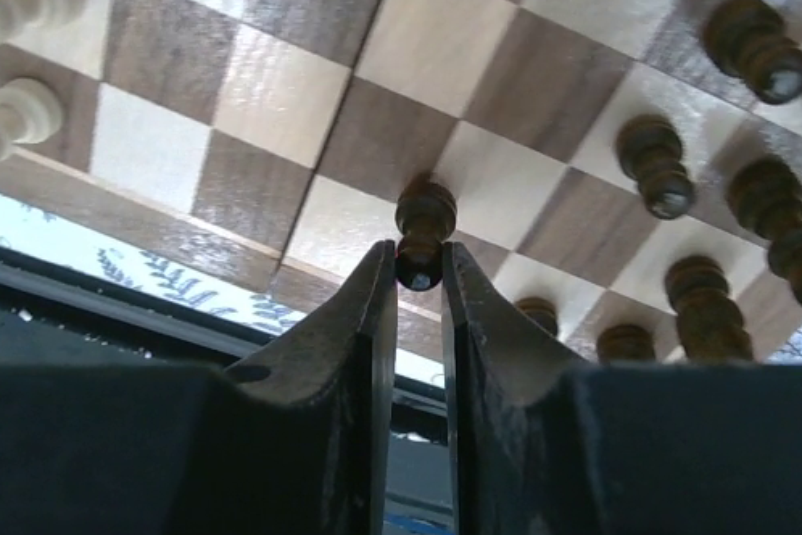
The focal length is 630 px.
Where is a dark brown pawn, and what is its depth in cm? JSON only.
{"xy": [712, 334], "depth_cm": 14.8}
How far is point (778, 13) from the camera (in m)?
0.132
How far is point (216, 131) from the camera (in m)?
0.163
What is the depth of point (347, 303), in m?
0.105
